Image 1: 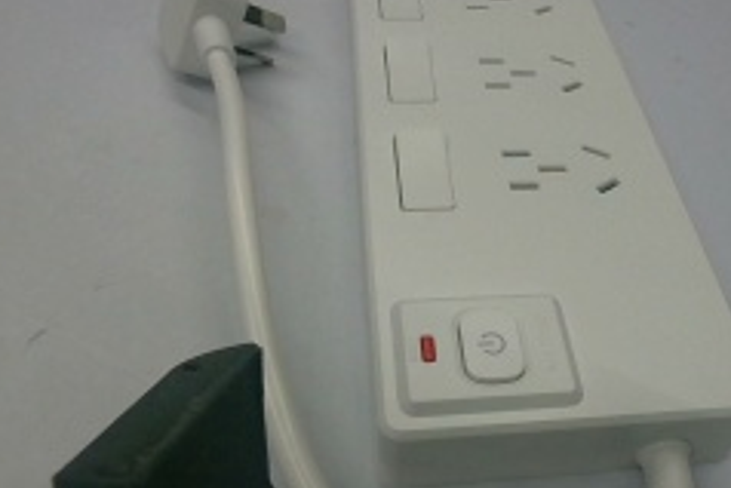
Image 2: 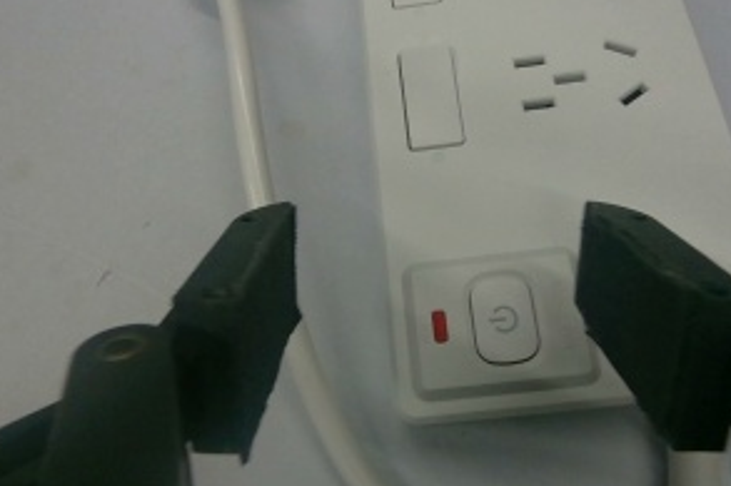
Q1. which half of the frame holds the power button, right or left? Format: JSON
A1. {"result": "right"}

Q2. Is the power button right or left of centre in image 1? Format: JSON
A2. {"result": "right"}

